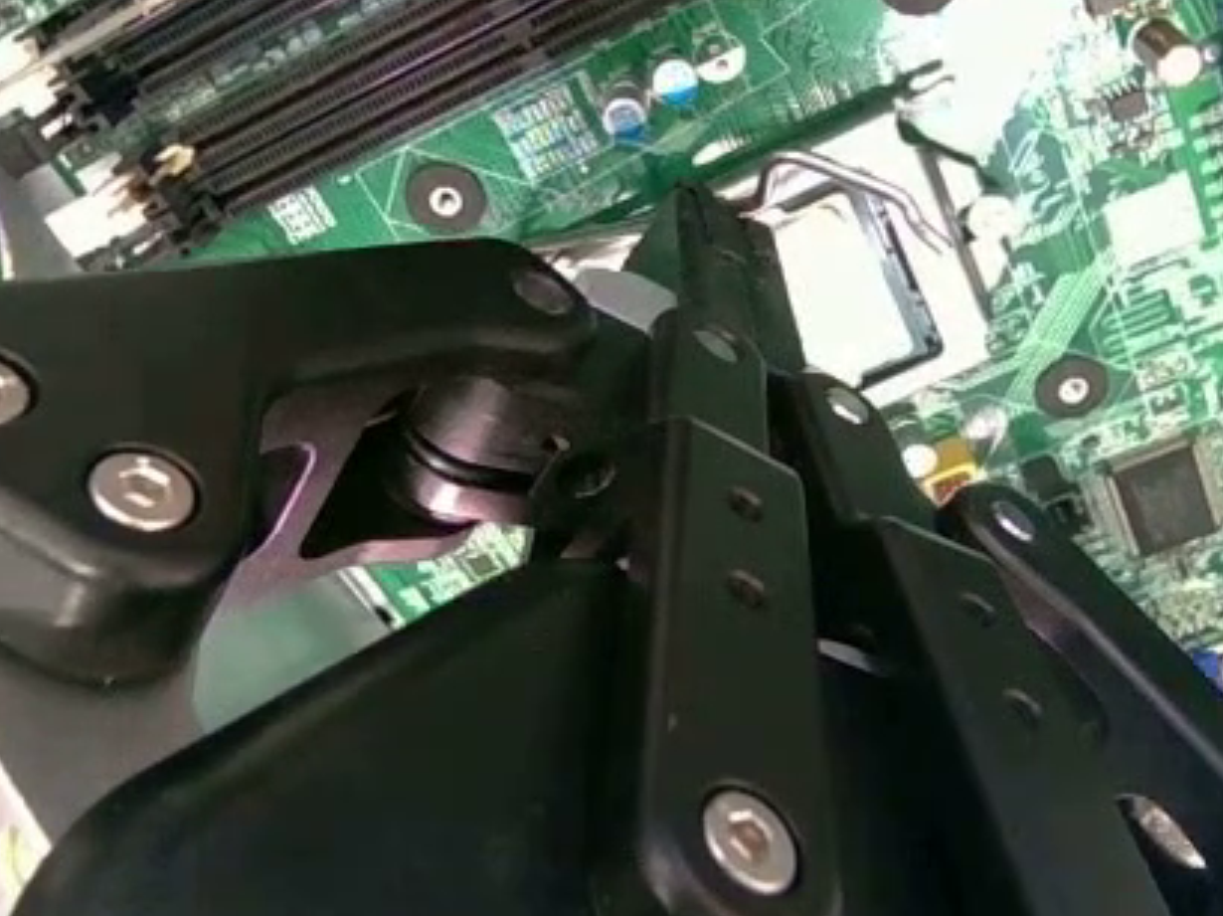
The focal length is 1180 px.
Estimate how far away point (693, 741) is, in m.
0.068
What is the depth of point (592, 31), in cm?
16.1
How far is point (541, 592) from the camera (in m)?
0.084
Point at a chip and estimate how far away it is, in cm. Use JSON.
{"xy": [1161, 490], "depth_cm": 20.3}
